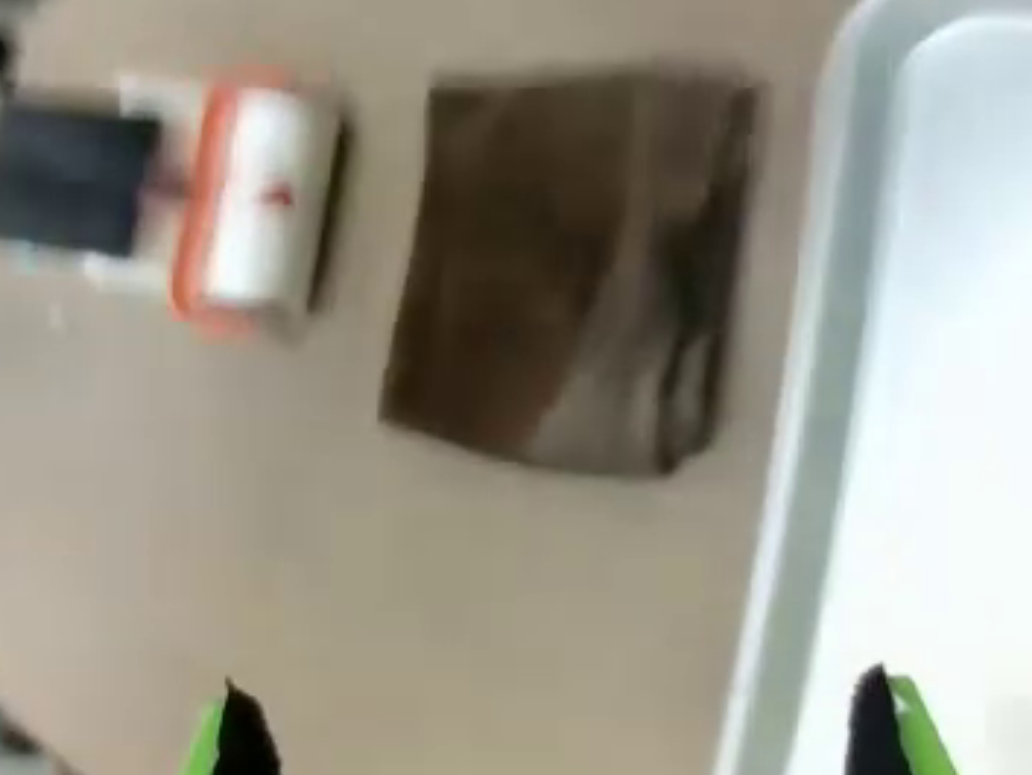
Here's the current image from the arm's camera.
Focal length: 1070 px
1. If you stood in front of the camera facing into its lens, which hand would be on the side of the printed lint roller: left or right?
right
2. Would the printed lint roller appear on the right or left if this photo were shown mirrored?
right
